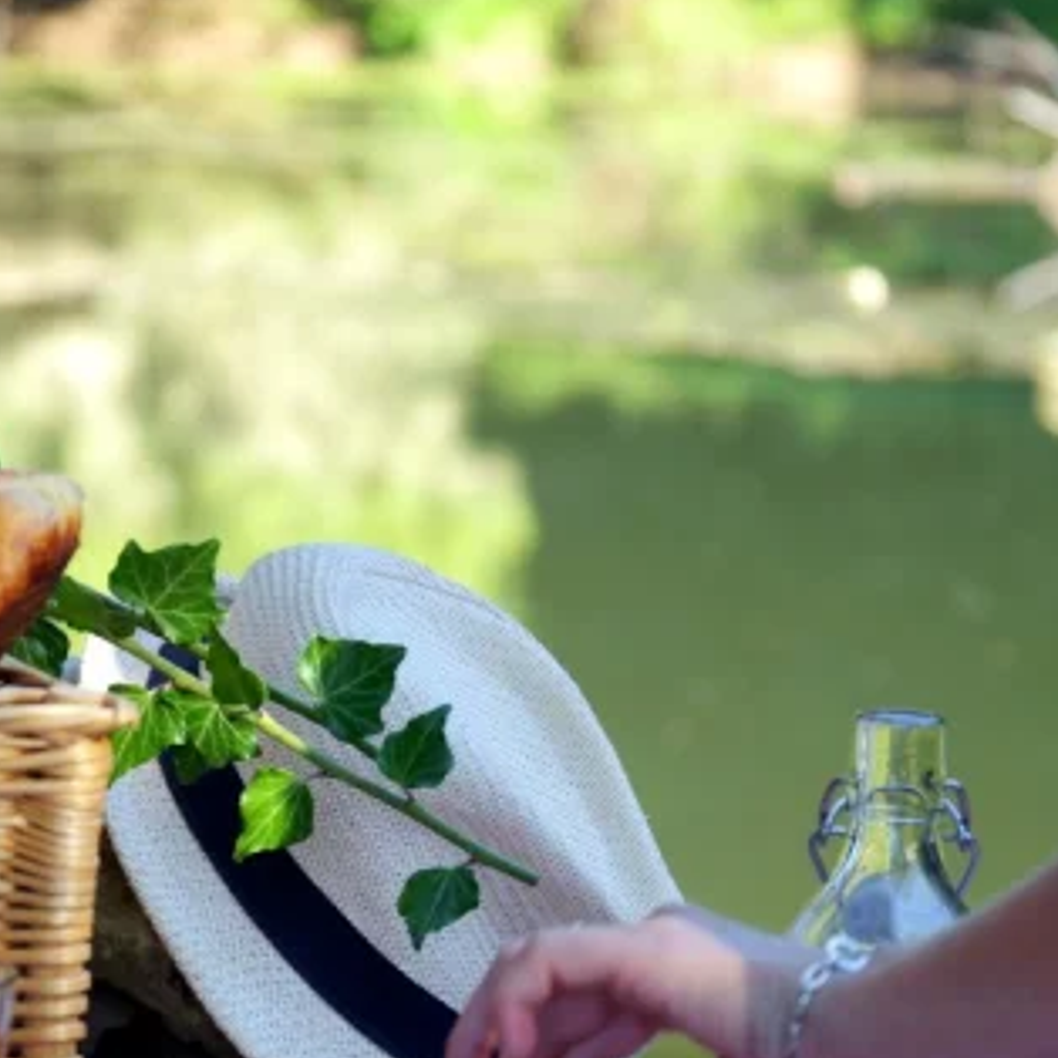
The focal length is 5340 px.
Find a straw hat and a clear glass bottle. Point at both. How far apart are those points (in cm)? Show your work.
Straw hat: pixel (345, 877), depth: about 203.1 cm
Clear glass bottle: pixel (897, 908), depth: about 179.4 cm
Gap in the image plane: about 18.1 cm
Depth gap = 203.1 - 179.4 = 23.7 cm
Straight-line distance = sqrt(gap in the image plane^2 + depth gap^2) = sqrt(18.1^2 + 23.7^2) = 29.8 cm
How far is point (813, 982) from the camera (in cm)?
150.9
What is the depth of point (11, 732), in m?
1.667
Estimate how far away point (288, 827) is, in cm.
196.2
